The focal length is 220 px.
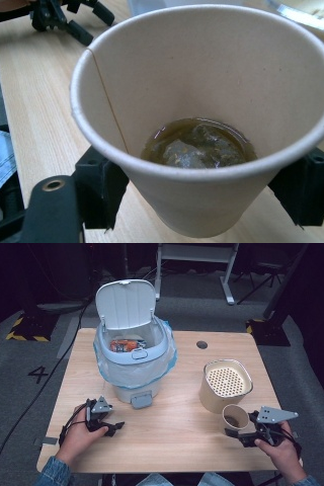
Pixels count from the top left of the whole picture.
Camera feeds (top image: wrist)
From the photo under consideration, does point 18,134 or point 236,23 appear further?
point 18,134

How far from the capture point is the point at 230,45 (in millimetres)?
87

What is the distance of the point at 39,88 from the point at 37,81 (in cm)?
2.0

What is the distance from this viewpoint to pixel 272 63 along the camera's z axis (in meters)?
0.08

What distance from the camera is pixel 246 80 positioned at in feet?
0.30

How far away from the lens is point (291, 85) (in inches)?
2.86

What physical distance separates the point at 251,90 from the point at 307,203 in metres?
0.05

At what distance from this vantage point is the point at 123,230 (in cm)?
16.7

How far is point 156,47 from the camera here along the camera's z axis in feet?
0.29

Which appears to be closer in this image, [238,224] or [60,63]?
[238,224]

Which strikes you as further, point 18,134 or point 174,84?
point 18,134

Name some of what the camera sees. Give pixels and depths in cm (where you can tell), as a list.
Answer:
- cup (206, 91): 11.0 cm
- soaked tea bag (193, 147)

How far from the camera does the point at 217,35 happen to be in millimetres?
87

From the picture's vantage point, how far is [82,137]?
23.7 cm

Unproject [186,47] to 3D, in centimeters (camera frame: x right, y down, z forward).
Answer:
(1.1, -3.1, 9.2)

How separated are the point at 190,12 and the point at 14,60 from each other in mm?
379

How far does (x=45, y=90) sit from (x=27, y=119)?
5.3 cm

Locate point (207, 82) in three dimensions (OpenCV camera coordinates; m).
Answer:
(0.022, -0.019, 0.104)
